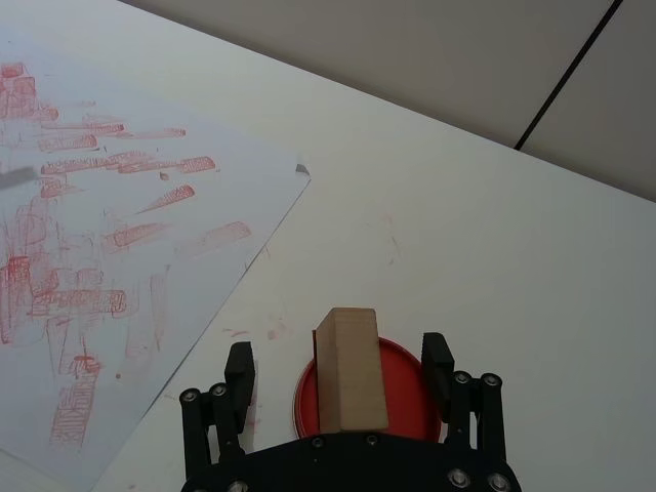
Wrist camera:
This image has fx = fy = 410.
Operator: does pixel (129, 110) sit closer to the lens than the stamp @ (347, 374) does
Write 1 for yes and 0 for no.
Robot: 0
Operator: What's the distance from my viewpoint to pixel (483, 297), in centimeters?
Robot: 23
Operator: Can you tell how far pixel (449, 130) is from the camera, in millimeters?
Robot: 309
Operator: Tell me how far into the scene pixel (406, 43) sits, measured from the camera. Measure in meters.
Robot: 0.29
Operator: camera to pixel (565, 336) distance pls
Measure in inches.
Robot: 9
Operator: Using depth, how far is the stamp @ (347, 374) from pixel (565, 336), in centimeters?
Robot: 15
